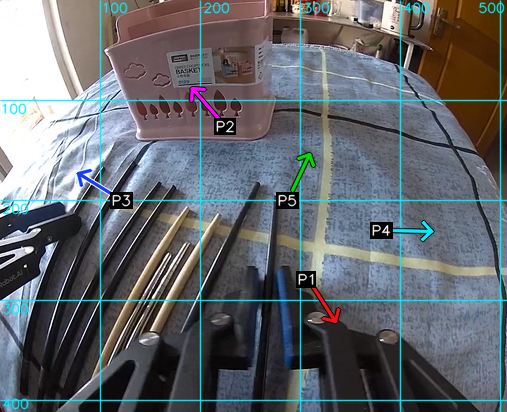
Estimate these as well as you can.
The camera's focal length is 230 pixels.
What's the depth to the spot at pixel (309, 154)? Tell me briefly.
Roughly 181 mm from the viewpoint.
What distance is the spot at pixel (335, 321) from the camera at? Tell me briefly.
About 72 mm.
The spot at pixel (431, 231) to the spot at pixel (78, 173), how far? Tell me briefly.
I get 331 mm.
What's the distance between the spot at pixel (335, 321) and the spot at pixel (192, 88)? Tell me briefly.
I get 192 mm.
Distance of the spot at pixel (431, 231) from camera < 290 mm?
Yes
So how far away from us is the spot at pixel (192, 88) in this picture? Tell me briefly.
About 174 mm.
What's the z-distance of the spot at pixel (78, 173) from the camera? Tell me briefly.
197 mm or so.
